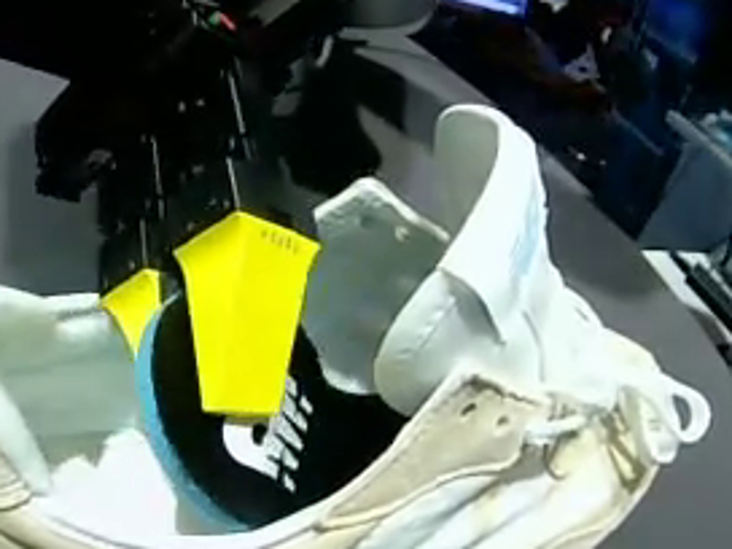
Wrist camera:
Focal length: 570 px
Can you estimate how far the shoe at <437, 512> is from the surface at <173, 181>? In millimetres, please. A rough figure will do.
99 millimeters
Can you estimate how far the surface at <55, 348> is from the surface at <593, 528>? In millimetres, please. A rough figure will do.
187 millimeters
Can you estimate how far the surface at <528, 197> is from the surface at <267, 294>? In millimetres, please. A rough figure will do.
57 millimeters
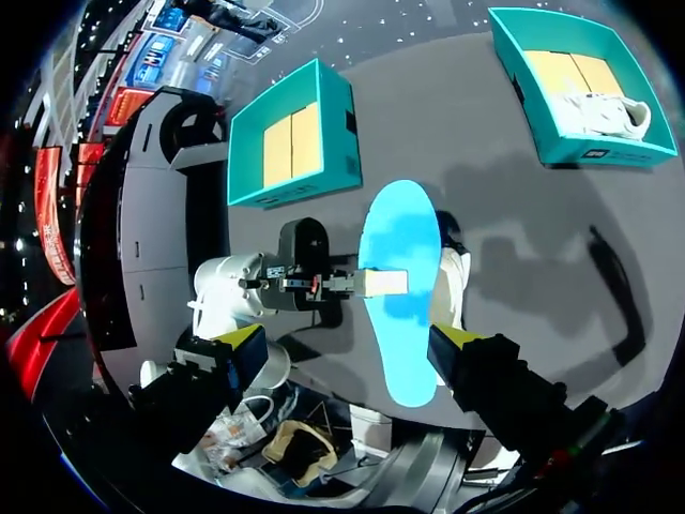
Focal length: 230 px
Can you estimate how far the insole at <409, 348> is from the surface at <474, 159>? In millimetres, please. A rough figure will do.
365 millimeters
Can you estimate how far the shoe at <452, 283> is from the surface at <416, 157>? In millimetres, please. A rough figure will do.
264 millimeters
Can you estimate how far the surface at <233, 125> is from the surface at <384, 86>? In millimetres, please. A rough figure will do.
474 millimeters
